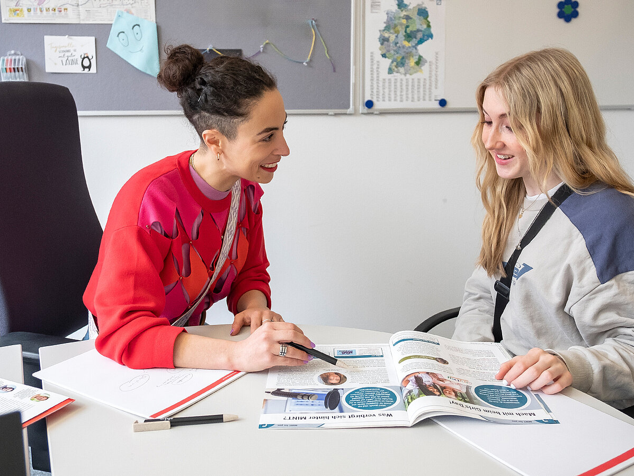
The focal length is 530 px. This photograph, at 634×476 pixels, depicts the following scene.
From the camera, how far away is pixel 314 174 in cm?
214

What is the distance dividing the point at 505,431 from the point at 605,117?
195 cm

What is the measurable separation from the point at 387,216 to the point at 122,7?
1277mm

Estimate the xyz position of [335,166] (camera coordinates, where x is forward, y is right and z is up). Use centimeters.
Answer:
(215, 7, 29)

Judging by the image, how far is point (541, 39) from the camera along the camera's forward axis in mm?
2131

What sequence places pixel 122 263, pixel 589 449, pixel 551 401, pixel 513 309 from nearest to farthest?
pixel 589 449 < pixel 551 401 < pixel 122 263 < pixel 513 309

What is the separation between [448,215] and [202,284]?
1324 millimetres

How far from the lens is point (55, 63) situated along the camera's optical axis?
1.92 metres

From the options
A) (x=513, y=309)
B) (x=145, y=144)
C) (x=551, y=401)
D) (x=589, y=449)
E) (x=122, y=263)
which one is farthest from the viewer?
(x=145, y=144)

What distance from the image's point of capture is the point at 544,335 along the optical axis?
3.88ft

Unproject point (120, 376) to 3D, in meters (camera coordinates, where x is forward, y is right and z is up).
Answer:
(0.91, -0.34, -0.24)

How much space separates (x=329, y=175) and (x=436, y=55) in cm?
62

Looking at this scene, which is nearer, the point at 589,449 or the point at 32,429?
the point at 589,449

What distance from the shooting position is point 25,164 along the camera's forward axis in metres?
1.32

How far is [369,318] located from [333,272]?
10.6 inches

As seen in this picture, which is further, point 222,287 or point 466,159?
point 466,159

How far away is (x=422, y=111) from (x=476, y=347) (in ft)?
4.38

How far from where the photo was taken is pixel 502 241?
4.36 ft

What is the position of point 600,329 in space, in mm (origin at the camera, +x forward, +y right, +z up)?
(1068, 563, -181)

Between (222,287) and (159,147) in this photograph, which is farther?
(159,147)

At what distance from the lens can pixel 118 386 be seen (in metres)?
0.88

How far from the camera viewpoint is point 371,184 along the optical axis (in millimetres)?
2189

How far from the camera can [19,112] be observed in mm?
1308
